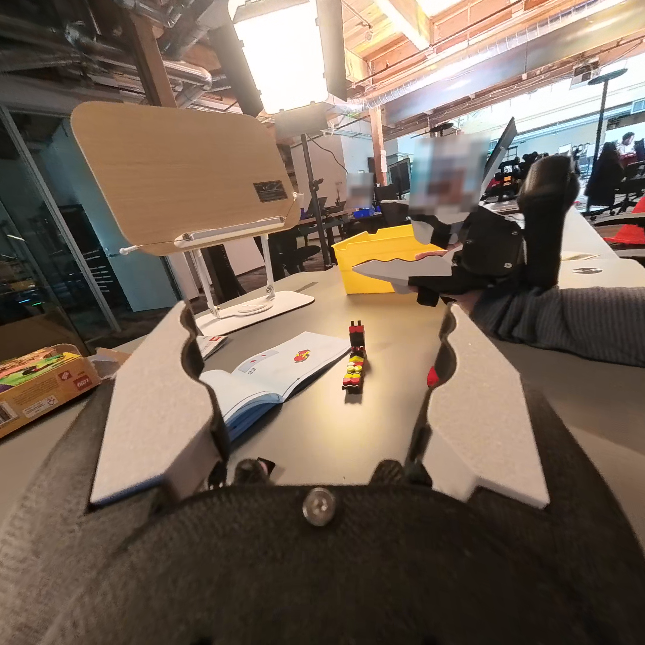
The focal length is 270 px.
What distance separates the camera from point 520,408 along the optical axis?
0.242ft

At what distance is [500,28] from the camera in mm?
4025

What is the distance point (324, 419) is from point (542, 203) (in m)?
0.230

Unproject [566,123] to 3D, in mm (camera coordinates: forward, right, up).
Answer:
(4897, 4410, 3596)

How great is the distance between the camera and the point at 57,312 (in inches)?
84.50

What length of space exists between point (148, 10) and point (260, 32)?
264.9cm

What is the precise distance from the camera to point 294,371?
302 mm

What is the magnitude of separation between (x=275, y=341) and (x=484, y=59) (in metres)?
6.327

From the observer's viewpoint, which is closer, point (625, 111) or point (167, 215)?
point (167, 215)

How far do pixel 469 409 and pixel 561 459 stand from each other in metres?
0.020

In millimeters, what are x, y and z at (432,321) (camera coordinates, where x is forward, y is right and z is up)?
(370, 151, 1)

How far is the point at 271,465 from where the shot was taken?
18.7 cm

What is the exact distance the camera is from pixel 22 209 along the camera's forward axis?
3239 mm

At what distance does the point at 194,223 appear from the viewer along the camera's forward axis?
46.1cm

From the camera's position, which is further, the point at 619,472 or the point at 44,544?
the point at 619,472

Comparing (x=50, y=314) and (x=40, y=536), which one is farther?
(x=50, y=314)

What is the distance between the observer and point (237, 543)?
45 millimetres

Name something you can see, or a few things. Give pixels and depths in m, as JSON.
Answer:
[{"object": "lego box", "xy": [38, 380], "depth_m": 0.310}, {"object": "wooden book stand", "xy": [181, 174], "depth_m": 0.458}, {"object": "yellow bin", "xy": [368, 247], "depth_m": 0.490}, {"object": "grey table", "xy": [314, 429], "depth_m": 0.223}, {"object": "open instruction booklet", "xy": [279, 366], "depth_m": 0.318}]
